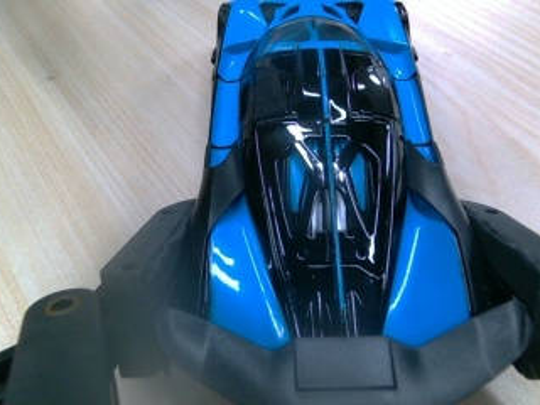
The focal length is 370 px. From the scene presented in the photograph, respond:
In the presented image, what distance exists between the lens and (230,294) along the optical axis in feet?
0.244

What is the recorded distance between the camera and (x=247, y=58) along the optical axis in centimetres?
11.8

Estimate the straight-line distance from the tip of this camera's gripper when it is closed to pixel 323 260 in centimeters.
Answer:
3.6

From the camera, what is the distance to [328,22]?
0.351 ft

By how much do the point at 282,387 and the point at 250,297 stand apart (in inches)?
0.72

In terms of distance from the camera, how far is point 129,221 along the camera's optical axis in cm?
11.7

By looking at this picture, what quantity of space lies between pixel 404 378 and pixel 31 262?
0.107 m

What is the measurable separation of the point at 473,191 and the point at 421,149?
35 millimetres

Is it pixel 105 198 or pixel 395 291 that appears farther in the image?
pixel 105 198

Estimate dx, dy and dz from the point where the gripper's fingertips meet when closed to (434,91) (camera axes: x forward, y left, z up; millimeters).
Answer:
(25, -48, 49)

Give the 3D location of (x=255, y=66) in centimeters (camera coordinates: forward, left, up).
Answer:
(10.6, 0.4, 3.9)

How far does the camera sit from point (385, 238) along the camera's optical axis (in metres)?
0.079

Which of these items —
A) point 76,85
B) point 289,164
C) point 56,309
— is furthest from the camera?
point 76,85

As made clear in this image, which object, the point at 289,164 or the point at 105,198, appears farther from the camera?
the point at 105,198

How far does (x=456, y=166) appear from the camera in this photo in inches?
4.71

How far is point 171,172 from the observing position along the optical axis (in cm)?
12.5

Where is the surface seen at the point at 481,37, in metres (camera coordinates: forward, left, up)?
(0.152, -0.091, 0.071)

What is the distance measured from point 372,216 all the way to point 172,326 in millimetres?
47

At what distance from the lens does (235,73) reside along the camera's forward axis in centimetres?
11.5

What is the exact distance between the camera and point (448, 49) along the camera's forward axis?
149mm

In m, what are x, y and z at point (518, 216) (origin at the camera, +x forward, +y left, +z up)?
(0.109, -0.077, -0.004)

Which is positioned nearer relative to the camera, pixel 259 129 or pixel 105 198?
pixel 259 129

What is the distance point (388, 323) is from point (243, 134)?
56 mm

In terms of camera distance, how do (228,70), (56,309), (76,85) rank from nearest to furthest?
(56,309)
(228,70)
(76,85)

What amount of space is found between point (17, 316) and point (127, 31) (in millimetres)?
124

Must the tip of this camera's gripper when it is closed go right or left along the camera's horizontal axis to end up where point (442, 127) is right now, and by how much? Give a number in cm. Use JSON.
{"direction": "right", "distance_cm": 4.7}

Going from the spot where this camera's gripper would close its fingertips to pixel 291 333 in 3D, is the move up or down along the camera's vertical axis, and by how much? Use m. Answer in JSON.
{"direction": "down", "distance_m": 0.019}
